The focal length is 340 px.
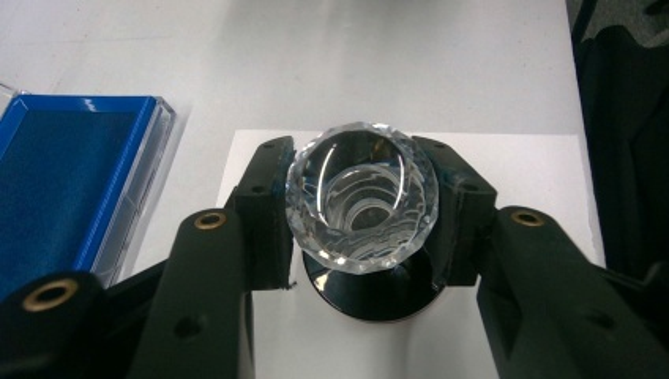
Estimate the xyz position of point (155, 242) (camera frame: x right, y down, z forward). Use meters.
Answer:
(-0.080, 0.023, 0.151)

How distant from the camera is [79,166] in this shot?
156mm

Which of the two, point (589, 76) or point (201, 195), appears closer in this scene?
point (201, 195)

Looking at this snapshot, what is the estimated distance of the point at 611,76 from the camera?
0.209 meters

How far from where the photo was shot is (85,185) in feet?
0.496

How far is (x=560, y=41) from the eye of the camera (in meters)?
0.153

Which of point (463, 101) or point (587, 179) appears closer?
point (587, 179)

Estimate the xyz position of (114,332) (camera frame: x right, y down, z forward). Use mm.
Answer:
(-41, 26, 63)

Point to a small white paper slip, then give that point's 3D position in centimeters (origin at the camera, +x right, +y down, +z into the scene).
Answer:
(521, 182), at (7.2, -0.3, 13.2)

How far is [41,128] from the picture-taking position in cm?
17.0

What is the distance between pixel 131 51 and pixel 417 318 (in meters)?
0.214

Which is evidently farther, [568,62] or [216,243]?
[568,62]

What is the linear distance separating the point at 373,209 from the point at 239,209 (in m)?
0.035

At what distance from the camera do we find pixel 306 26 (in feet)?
0.607

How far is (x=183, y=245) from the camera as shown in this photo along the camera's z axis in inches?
2.75

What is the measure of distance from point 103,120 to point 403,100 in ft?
0.473

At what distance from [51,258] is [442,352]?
0.158 meters

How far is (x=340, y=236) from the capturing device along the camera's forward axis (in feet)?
0.286
